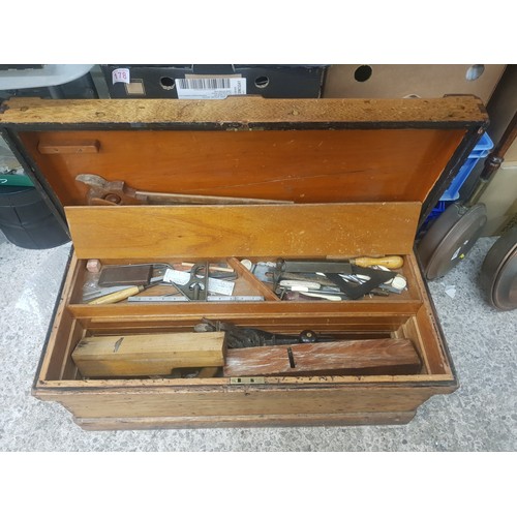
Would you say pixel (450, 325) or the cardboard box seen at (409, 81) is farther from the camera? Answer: pixel (450, 325)
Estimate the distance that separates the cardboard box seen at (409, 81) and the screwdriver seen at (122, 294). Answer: 90.9 cm
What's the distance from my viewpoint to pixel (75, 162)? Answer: 157.6 cm
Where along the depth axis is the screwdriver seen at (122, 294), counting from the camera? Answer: 173.1 cm
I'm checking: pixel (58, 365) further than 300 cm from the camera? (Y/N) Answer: N
